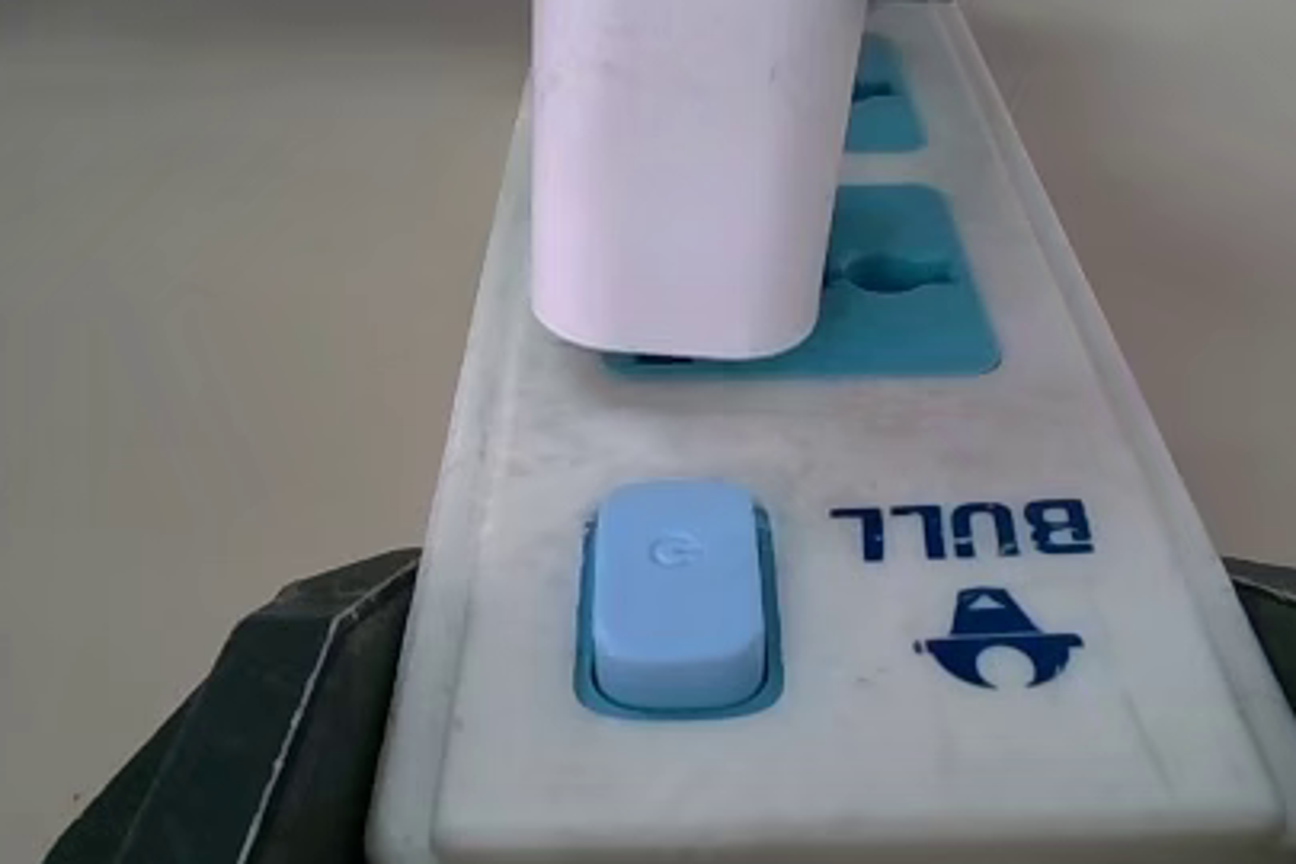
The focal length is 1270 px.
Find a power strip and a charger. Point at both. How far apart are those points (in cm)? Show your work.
Power strip: at (984, 763), depth ≈ 7.2 cm
Charger: at (680, 62), depth ≈ 8.2 cm
Offset in the image plane ≈ 4.6 cm
Depth offset = 8.2 - 7.2 = 1.0 cm
Distance = √(offset in the image plane² + depth offset²) = √(4.6² + 1.0²) = 4.7 cm
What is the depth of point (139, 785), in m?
0.064
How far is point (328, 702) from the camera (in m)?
0.070
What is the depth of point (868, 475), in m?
0.090
